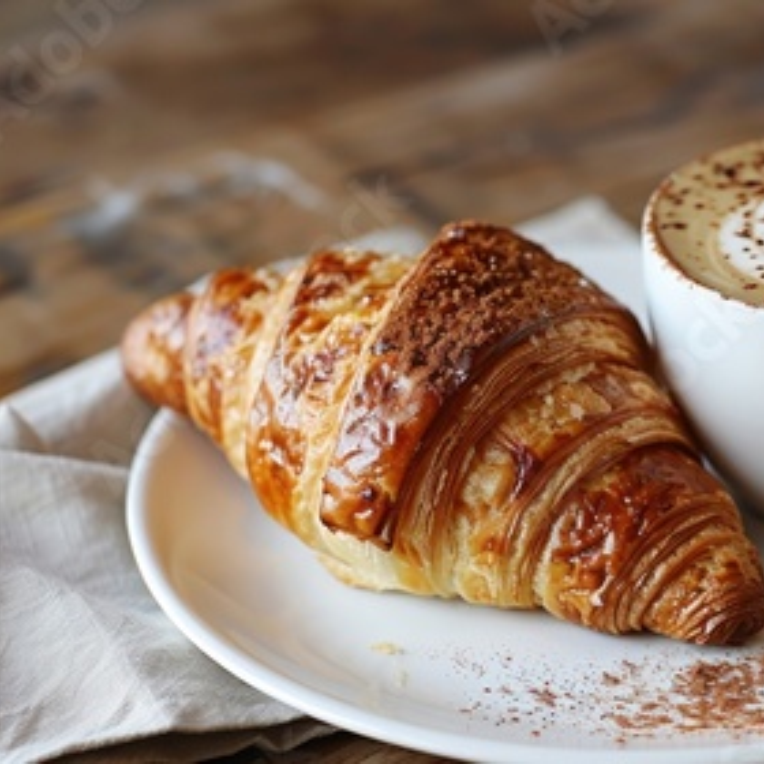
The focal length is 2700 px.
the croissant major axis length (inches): 5.6
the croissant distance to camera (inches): 22.6
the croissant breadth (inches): 3.1
